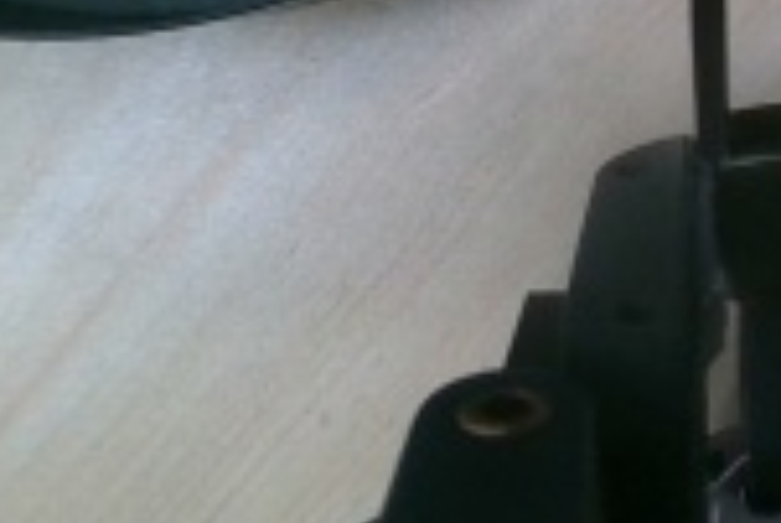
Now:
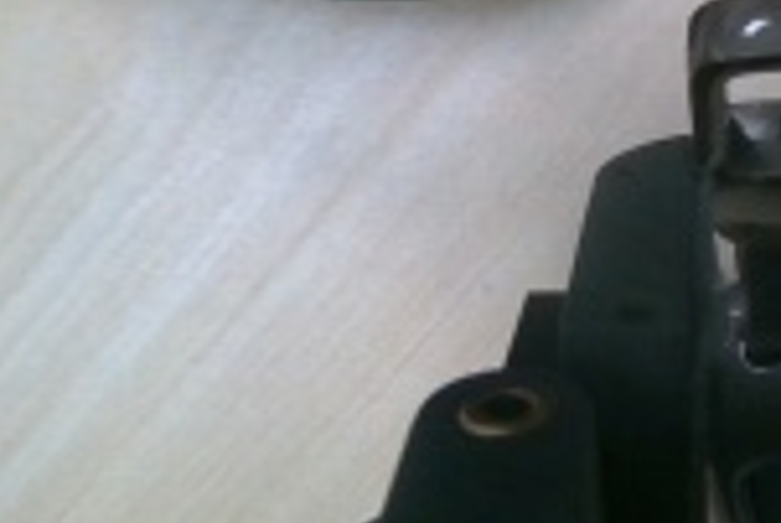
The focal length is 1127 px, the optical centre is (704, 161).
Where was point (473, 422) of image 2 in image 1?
on the gripper
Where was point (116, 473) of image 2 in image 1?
out of view
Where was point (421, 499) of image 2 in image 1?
on the gripper
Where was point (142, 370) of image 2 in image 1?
out of view
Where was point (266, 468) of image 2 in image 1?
out of view
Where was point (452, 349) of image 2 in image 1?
[281, 494]
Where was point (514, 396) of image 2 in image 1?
on the gripper
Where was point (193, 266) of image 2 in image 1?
out of view
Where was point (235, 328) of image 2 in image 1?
out of view
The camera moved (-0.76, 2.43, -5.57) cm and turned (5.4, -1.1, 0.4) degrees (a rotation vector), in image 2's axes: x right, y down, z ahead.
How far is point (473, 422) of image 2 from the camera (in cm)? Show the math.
Match in image 1: it moves with the camera, so can't triangulate
Depth: about 6.7 cm
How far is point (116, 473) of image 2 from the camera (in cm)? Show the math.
Match in image 1: out of view, so can't triangulate
Depth: about 19.3 cm
